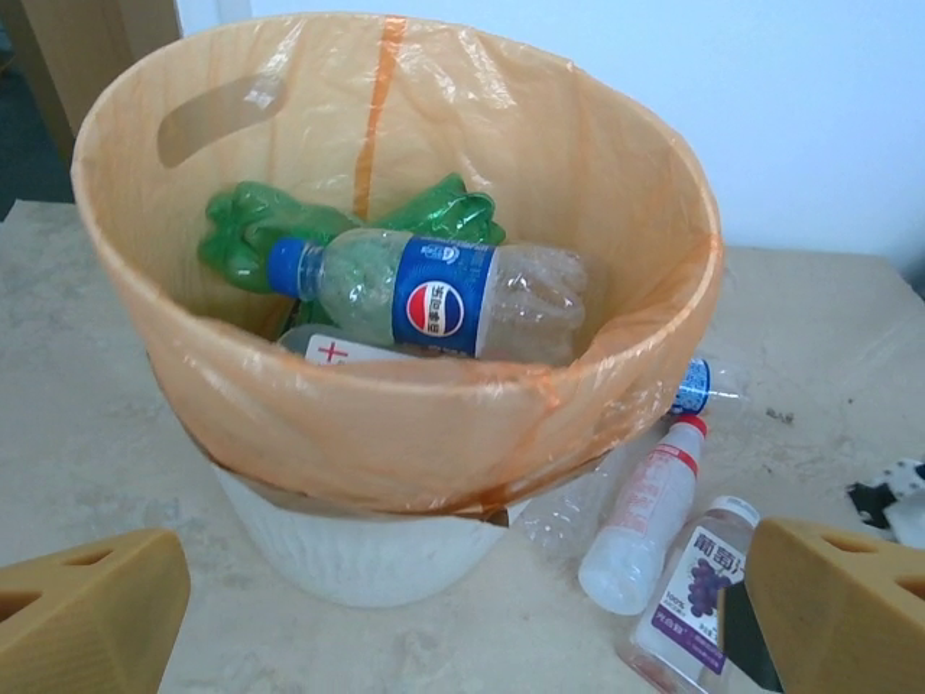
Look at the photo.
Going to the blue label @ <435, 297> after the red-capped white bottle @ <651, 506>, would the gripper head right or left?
left
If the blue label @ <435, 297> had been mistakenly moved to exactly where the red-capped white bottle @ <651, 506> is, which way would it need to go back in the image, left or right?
left
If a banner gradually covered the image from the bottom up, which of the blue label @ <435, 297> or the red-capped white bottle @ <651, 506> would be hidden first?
the red-capped white bottle
